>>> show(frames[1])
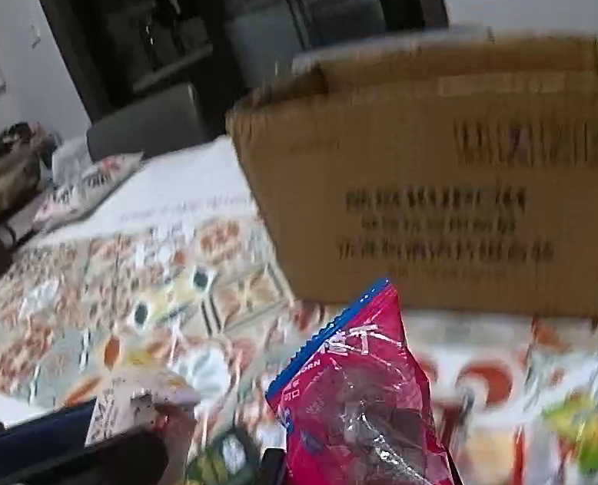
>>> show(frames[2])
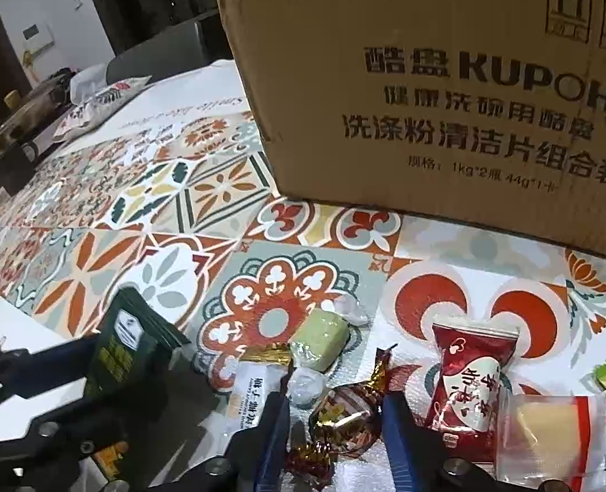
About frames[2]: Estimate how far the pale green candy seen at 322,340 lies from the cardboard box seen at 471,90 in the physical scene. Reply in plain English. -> Around 4.7 inches.
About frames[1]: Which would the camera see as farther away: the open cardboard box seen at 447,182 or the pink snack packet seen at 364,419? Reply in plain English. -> The open cardboard box is the farther one.
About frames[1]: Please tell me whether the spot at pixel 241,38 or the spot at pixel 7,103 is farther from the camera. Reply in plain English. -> The spot at pixel 7,103, by depth.
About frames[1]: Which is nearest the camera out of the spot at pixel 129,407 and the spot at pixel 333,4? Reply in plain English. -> It looks like the spot at pixel 129,407 is nearer.
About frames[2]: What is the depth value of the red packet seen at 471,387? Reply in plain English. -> Its depth is about 3.9 inches.
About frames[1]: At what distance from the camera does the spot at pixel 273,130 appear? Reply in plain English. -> That's 10.5 inches.
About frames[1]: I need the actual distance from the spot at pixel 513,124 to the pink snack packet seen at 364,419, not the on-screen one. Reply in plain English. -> The distance is about 6.5 inches.
